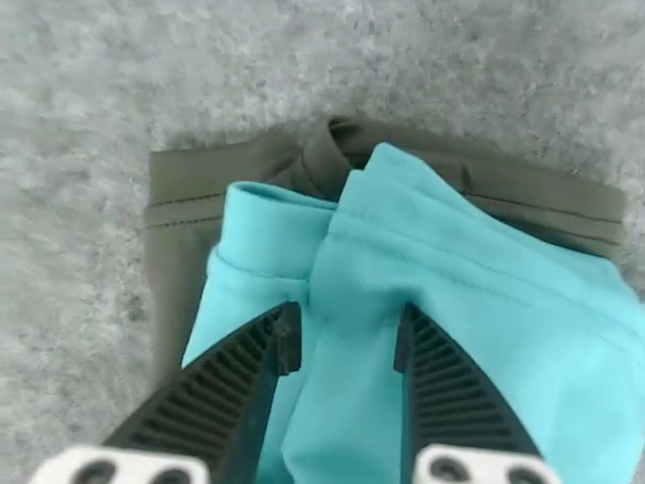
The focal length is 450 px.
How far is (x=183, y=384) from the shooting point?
0.308ft

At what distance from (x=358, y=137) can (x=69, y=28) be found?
103mm

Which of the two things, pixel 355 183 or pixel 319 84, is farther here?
pixel 319 84

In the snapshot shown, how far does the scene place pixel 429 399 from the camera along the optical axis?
0.093m

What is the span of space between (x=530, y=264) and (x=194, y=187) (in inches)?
4.24

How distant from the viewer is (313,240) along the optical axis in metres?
0.129

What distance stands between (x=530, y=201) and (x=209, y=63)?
0.118 meters

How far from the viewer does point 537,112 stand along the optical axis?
0.568 ft

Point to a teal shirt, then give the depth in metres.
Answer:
[443, 304], 0.131 metres

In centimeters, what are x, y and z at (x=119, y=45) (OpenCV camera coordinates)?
(-7.2, -6.6, 15.3)

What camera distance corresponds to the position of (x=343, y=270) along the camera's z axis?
12.7cm

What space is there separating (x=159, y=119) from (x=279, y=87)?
43 mm

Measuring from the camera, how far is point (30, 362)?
0.170m

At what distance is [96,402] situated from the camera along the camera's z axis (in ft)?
0.578

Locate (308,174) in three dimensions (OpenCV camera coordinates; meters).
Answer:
(-0.007, -0.021, 0.141)

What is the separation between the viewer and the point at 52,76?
153 millimetres

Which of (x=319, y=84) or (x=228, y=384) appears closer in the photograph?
(x=228, y=384)

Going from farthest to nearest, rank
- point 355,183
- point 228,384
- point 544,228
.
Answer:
point 544,228, point 355,183, point 228,384

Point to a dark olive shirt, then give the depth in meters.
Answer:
(192, 193), 0.150 meters
